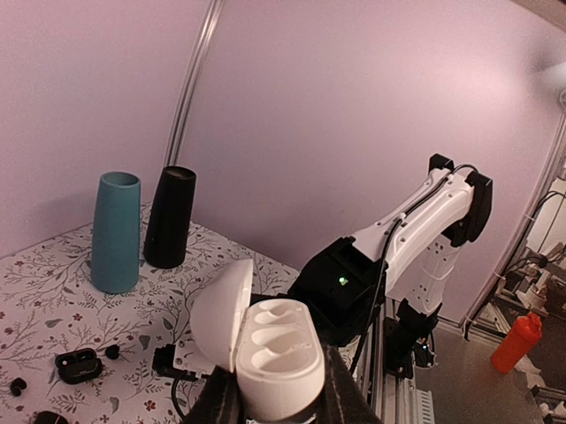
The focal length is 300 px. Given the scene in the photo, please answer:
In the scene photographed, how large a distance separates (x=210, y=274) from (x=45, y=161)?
1.440ft

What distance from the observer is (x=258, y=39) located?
2.437 ft

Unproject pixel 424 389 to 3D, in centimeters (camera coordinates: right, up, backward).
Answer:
(29.5, -37.0, -49.0)

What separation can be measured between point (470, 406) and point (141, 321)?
0.683 m

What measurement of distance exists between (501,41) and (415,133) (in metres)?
0.363

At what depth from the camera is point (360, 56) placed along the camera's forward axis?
677 mm

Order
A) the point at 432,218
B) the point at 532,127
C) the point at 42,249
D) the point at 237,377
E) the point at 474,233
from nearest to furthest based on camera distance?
the point at 237,377 < the point at 432,218 < the point at 474,233 < the point at 42,249 < the point at 532,127

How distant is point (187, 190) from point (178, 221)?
0.068 meters

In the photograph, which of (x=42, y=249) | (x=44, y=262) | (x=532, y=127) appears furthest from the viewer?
(x=532, y=127)

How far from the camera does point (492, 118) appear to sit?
0.606m

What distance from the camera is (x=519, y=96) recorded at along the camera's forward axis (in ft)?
1.856

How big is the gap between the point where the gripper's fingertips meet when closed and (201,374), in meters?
0.237

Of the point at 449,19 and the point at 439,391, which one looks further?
the point at 449,19

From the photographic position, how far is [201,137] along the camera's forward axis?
0.863 metres

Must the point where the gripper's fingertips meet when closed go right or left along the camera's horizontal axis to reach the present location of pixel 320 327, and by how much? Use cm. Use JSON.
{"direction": "right", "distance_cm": 3.8}

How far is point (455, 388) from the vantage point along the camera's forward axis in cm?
50.4

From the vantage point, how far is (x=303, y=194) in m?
0.806

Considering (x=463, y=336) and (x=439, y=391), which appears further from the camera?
(x=463, y=336)

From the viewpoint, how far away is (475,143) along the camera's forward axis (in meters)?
0.635

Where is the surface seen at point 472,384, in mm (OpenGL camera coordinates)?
(448, -412, -519)

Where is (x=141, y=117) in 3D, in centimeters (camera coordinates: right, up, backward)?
(-36.2, 23.5, -71.1)

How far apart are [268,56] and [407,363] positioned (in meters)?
0.824

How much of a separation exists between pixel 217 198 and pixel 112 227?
462mm

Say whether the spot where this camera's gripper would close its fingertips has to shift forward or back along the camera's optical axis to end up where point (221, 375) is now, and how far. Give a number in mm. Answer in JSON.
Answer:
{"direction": "back", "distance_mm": 21}

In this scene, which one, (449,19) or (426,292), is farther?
(449,19)

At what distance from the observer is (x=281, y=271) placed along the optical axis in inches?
30.60

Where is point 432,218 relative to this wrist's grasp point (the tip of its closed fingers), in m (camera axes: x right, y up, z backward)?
(0.171, 0.039, -0.217)
